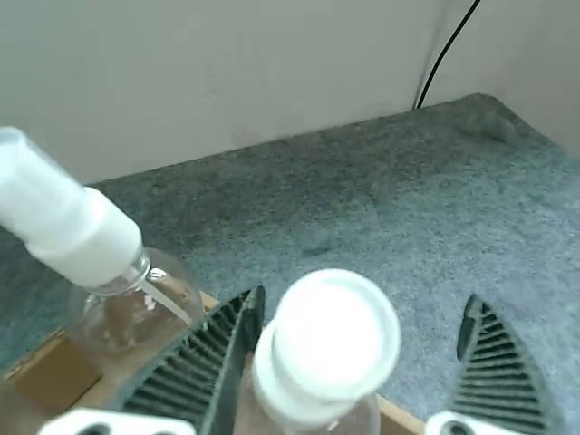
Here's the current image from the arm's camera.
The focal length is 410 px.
What's the length of the vector from the capped bottle at 332,340 to pixel 446,39 (mm)?
363 millimeters
Let me check the distance from pixel 265,152 to pixel 454,189. In mm, please.
153 millimeters
Please compute the straight-line distance between pixel 457,96 and pixel 434,358. In mm, please.
288 millimeters
Estimate how far from the lens the capped bottle at 332,340 is. In mm, please.
58 millimeters
